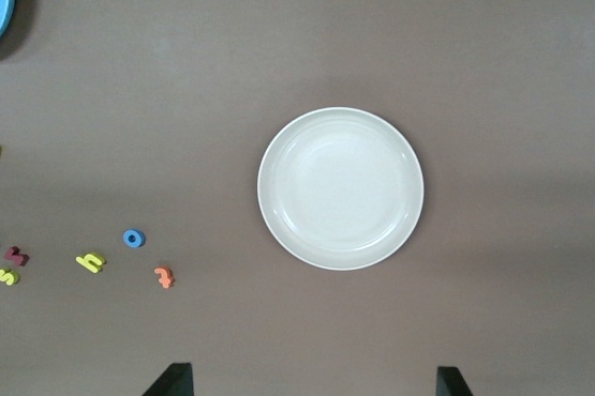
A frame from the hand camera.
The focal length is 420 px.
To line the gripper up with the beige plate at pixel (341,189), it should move 0.9 centimetres to the right and 6.1 centimetres up.
